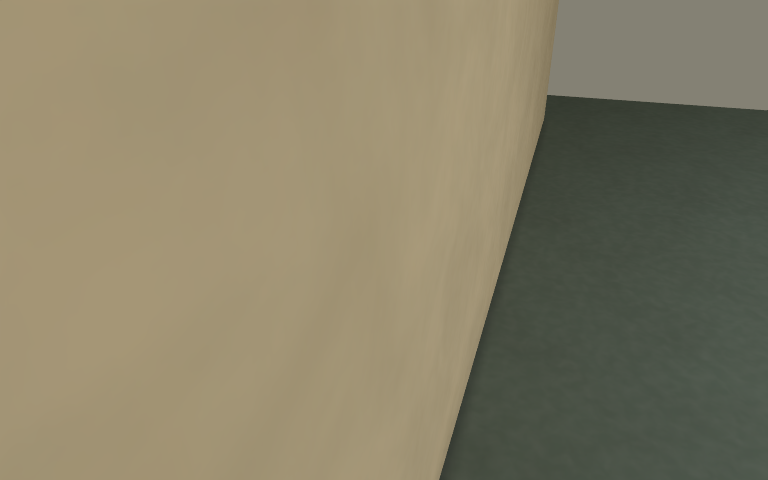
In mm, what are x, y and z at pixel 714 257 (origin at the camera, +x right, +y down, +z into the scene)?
(1357, 72, 2346)

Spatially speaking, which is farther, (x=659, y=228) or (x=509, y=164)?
(x=659, y=228)

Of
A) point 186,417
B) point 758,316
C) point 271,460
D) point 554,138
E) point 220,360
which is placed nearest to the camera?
point 186,417

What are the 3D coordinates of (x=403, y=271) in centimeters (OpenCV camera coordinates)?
(2.7, 4.3, 78.4)

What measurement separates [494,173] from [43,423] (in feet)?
4.892

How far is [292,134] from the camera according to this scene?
0.413 m

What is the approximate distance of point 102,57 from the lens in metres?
0.239

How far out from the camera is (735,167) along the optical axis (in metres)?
3.148

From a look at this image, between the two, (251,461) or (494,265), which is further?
(494,265)

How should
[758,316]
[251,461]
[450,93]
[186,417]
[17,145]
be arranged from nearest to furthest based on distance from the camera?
[17,145], [186,417], [251,461], [450,93], [758,316]

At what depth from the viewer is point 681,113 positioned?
3.985 meters

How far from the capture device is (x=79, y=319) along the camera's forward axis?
0.814 feet

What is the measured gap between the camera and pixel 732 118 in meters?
3.873

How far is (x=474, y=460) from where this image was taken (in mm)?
1500

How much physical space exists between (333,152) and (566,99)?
420.7 cm

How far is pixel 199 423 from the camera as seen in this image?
351 mm

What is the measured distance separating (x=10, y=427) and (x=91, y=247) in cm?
7.7

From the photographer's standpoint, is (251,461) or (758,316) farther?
(758,316)

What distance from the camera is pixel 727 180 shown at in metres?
3.001

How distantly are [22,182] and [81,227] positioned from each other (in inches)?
1.34

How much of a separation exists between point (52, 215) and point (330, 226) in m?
0.293

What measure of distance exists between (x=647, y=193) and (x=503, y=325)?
4.545ft

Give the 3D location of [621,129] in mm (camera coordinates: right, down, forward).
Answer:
(1546, -719, 3718)
